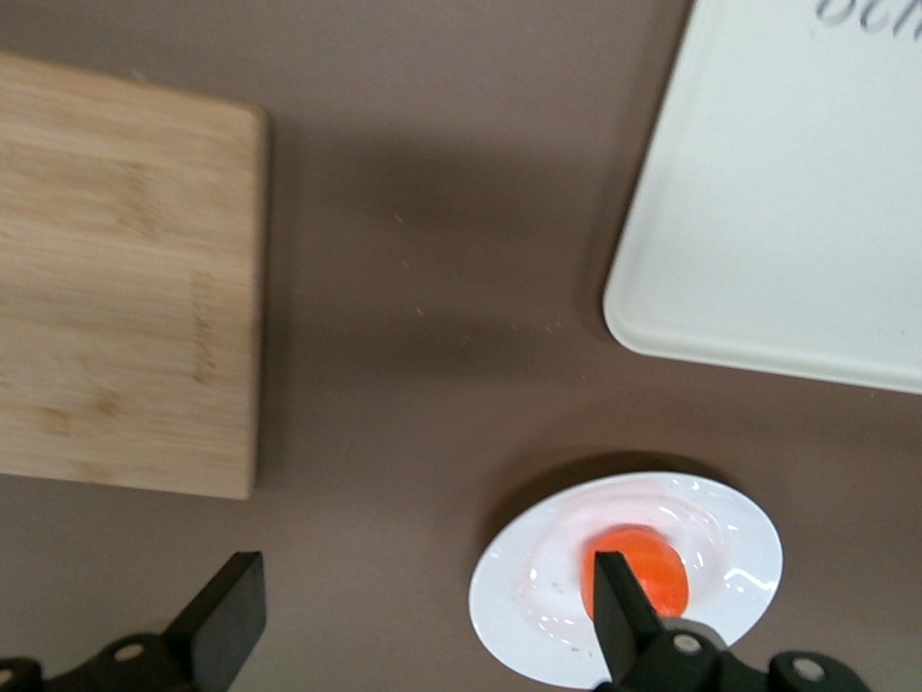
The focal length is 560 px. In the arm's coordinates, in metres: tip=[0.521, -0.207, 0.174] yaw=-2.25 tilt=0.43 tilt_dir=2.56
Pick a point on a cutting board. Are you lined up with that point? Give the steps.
Cutting board: pixel (133, 180)
Going straight down, the gripper lands at: (432, 307)
Gap right in the image ≈ -0.139 m
Gap up in the image ≈ 0.078 m
Image right, in the arm's axes = (cos(yaw), sin(yaw)) = (cos(-2.25), sin(-2.25)) = (-0.628, -0.778)
Image up, in the arm's axes = (-sin(yaw), cos(yaw)) = (0.778, -0.628)
Move = gap right × image right + gap up × image up = -0.139 × (-0.628, -0.778) + 0.078 × (0.778, -0.628) = (0.148, 0.059) m
Goal = tip + move = (0.521, -0.207) + (0.148, 0.059) = (0.669, -0.148) m
Length of the move = √(0.148² + 0.059²) = 0.159 m
Lined up (within 0.02 m)? 0.159 ≥ 0.02, so no
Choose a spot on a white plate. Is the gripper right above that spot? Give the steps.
White plate: pixel (529, 619)
Going straight down, the gripper lands at: (432, 307)
Gap right in the image ≈ 0.064 m
Gap up in the image ≈ -0.259 m
Image right, in the arm's axes = (cos(yaw), sin(yaw)) = (cos(-2.25), sin(-2.25)) = (-0.628, -0.778)
Image up, in the arm's axes = (-sin(yaw), cos(yaw)) = (0.778, -0.628)
Move = gap right × image right + gap up × image up = 0.064 × (-0.628, -0.778) + (-0.259) × (0.778, -0.628) = (-0.242, 0.113) m
Goal = tip + move = (0.521, -0.207) + (-0.242, 0.113) = (0.279, -0.094) m
Length of the move = √((-0.242)² + 0.113²) = 0.267 m
Lined up (within 0.02 m)? 0.267 ≥ 0.02, so no
